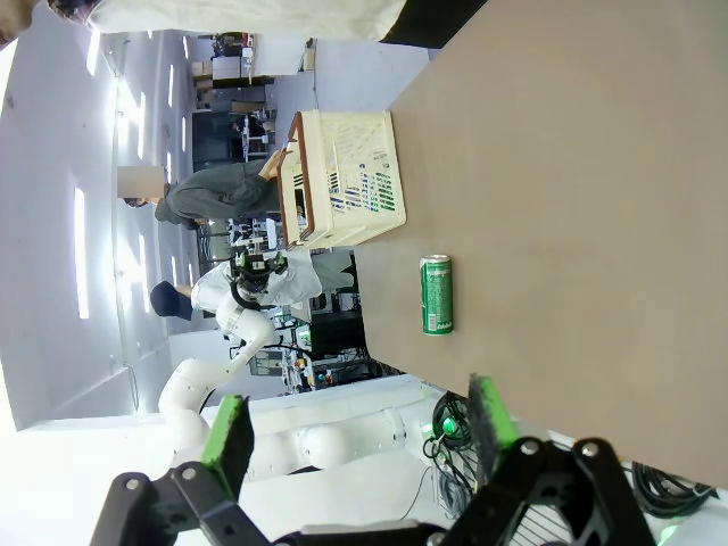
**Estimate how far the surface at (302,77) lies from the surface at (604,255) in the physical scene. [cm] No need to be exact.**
535 cm

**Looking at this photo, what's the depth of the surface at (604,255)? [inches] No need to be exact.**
15 in

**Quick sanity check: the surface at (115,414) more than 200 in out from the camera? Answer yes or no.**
no

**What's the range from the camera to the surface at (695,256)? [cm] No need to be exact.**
27 cm

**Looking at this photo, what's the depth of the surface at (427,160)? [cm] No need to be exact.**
72 cm

